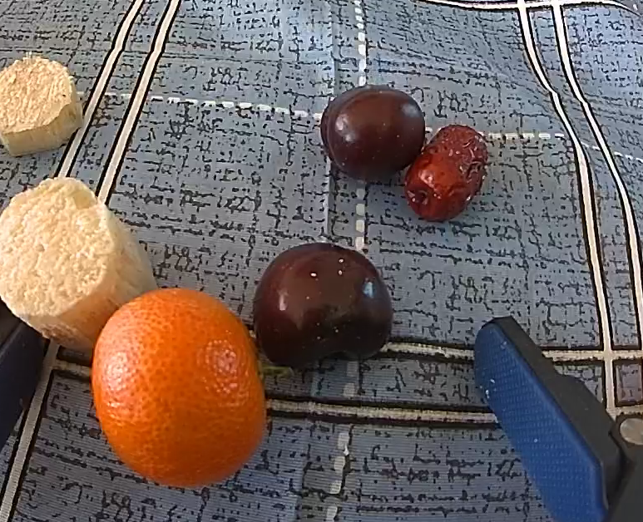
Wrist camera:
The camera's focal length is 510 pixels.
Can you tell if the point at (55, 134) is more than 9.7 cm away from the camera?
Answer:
yes
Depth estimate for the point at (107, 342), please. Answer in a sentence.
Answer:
The picture puts the point at (107, 342) at a depth of 8.0 cm.
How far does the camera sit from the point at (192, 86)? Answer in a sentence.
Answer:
From the viewpoint of this photo, the point at (192, 86) is 15.0 cm away.
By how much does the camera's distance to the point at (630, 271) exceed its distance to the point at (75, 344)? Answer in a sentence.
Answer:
From the camera, the point at (630, 271) is more distant than the point at (75, 344) by 3.7 cm.
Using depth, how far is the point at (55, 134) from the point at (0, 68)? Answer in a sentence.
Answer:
The point at (55, 134) and the point at (0, 68) are 5.2 cm apart.
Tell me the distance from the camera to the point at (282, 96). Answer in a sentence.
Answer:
The camera sees the point at (282, 96) at a depth of 15.1 cm.
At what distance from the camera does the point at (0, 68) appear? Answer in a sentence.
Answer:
The camera depth at the point at (0, 68) is 14.6 cm.
